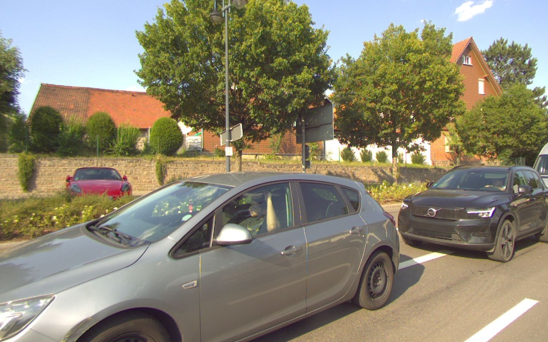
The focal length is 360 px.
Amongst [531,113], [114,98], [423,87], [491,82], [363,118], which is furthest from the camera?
[114,98]

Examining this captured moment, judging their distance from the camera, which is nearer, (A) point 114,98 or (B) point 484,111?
(B) point 484,111

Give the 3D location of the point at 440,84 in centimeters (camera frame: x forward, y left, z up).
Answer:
(1624, -763, 383)

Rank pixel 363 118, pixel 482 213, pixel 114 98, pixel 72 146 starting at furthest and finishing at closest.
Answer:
1. pixel 114 98
2. pixel 72 146
3. pixel 363 118
4. pixel 482 213

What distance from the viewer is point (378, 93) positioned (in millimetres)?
16277

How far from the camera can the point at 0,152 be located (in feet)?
64.8

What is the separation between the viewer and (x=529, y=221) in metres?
6.62

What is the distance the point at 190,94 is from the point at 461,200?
9306mm

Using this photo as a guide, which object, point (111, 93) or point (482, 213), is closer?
point (482, 213)

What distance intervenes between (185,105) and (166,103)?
683 millimetres

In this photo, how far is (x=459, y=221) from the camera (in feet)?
19.1

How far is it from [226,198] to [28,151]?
70.5 feet

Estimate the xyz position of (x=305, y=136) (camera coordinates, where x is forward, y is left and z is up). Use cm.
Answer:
(1541, -136, 142)

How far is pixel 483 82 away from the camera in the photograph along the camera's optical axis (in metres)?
37.1

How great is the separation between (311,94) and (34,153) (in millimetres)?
16622

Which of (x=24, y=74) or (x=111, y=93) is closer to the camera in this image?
(x=24, y=74)

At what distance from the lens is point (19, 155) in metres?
18.4

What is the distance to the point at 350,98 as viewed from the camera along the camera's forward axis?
18470mm

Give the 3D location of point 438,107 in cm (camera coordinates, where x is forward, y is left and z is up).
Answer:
(1916, -888, 329)

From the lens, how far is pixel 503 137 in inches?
904

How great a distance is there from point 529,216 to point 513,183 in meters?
1.04

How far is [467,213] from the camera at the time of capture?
19.2 feet

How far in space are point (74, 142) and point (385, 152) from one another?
23982mm
